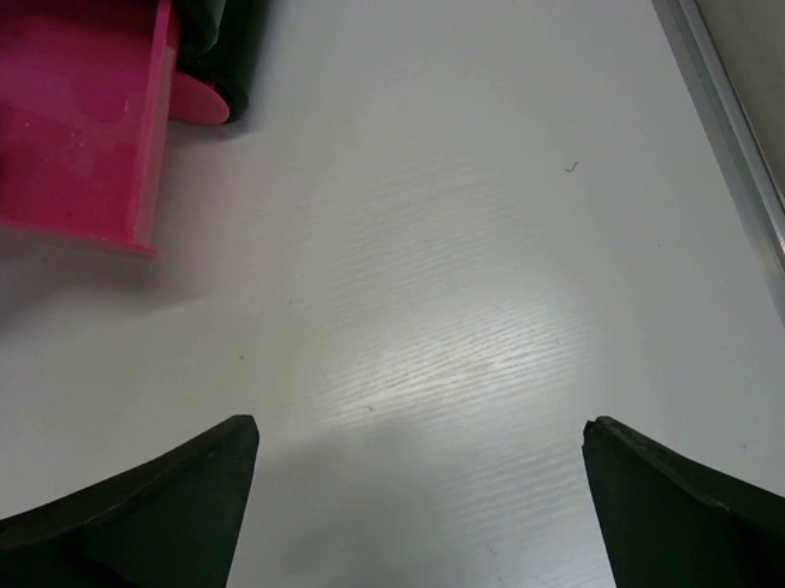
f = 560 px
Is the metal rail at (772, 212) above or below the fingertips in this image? In the image, the metal rail at (772, 212) is above the fingertips.
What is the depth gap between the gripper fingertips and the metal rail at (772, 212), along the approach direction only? The fingertips would draw level with the metal rail at (772, 212) after a forward move of 21.5 centimeters.
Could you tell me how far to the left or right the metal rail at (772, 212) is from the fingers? Measured sideways from the fingers, the position of the metal rail at (772, 212) is 22.8 centimeters to the right.
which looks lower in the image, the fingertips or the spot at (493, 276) In the image, the fingertips appear lower than the spot at (493, 276).
